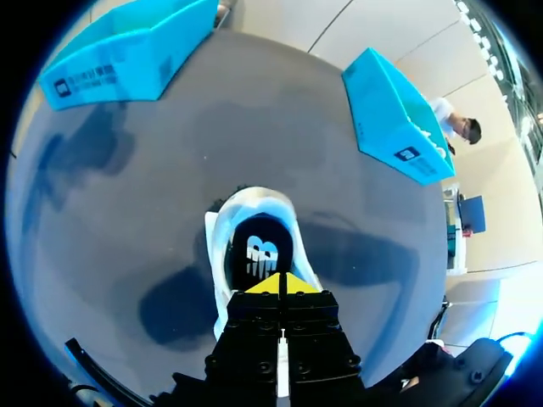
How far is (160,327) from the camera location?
154 mm

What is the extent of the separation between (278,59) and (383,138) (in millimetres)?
310

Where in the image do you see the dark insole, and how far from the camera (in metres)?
[259, 249], 0.156 metres

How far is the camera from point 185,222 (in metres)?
0.200

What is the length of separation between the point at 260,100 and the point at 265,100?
0.039 ft

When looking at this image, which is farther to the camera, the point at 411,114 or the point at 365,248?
the point at 411,114

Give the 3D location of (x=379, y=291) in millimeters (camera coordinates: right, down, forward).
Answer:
(205, 177, 312)

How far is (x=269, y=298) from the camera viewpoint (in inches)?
3.13

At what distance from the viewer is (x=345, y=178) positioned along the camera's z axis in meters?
0.319

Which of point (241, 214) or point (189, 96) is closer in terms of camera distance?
point (241, 214)

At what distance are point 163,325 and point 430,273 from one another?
2.412 ft

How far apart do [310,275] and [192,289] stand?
0.148 meters

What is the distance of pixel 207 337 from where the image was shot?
0.177 metres

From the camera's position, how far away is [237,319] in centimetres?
6.9

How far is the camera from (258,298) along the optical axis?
80mm

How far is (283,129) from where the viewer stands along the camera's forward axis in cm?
28.4

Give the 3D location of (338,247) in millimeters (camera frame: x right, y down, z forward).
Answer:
(91, 65, 285)

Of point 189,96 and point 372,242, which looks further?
point 372,242
